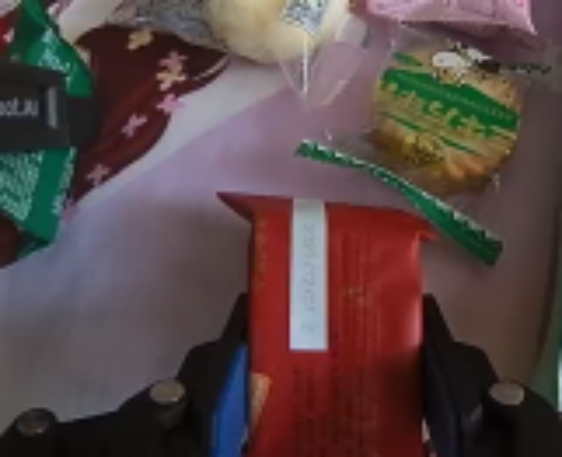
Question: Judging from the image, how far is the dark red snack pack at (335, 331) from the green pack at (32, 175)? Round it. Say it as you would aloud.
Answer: Eleven centimetres.

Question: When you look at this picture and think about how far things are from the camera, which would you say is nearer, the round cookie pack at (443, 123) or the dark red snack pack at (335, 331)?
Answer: The dark red snack pack.

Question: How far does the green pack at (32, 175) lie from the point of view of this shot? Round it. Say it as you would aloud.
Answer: Fourteen centimetres.

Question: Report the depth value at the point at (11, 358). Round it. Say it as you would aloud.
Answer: Fourteen centimetres.

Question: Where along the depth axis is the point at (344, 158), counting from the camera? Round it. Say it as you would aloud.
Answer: Fourteen centimetres.

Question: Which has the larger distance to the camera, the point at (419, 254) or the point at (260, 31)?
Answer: The point at (260, 31).

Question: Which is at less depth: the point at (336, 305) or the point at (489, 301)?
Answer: The point at (336, 305).

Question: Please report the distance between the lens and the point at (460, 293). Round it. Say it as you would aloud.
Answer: Thirteen centimetres.

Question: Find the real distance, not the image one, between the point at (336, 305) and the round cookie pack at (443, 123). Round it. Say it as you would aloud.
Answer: Seven centimetres.

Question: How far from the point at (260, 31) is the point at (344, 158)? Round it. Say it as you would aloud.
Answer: Five centimetres.

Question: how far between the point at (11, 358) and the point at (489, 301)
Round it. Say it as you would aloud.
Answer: Sixteen centimetres.

